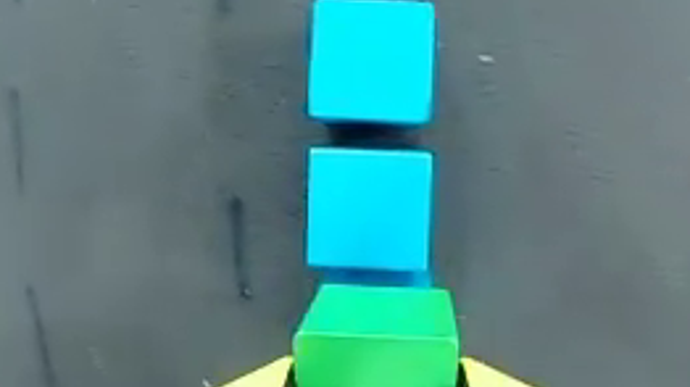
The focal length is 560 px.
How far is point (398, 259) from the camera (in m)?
0.136
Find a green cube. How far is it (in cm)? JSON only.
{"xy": [377, 348], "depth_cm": 9.8}
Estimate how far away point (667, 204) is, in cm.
16.1
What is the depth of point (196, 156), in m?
0.166
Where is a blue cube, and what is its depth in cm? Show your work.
Location: (370, 46)
Edge pixels: (312, 61), (433, 61)
Size in the image = 433 - 312 = 121 px
Physical size: about 3.0 cm
Distance = focal length * physical size / size in the image = 560 * 3.0 / 121 = 13.9 cm
